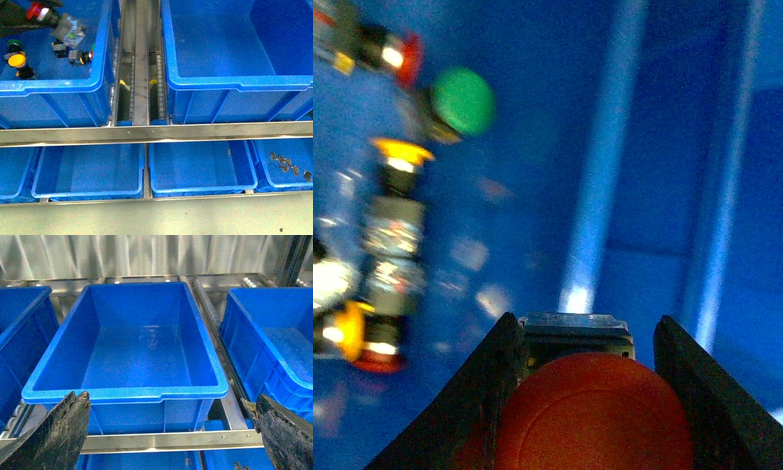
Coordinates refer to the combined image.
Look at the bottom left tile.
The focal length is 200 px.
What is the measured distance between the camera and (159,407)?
1.200 ft

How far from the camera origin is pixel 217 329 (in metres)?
0.693

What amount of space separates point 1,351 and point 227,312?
25.00 inches

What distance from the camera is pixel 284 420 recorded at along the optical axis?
0.078 m

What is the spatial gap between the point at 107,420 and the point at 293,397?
0.357 meters

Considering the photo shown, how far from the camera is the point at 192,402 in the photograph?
36.7cm

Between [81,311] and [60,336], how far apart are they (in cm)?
17.2

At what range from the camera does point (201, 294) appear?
939 millimetres

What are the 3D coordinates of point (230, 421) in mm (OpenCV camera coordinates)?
(157, 141, 412)

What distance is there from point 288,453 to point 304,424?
1.3 cm

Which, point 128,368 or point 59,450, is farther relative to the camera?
point 128,368

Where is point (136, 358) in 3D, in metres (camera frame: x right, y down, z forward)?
(-0.067, 0.012, 0.636)

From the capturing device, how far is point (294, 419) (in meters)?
0.074

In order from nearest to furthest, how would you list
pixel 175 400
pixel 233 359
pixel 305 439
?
pixel 305 439, pixel 175 400, pixel 233 359

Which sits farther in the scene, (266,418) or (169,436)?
(169,436)

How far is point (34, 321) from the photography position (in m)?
0.569

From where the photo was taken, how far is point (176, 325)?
0.772 meters
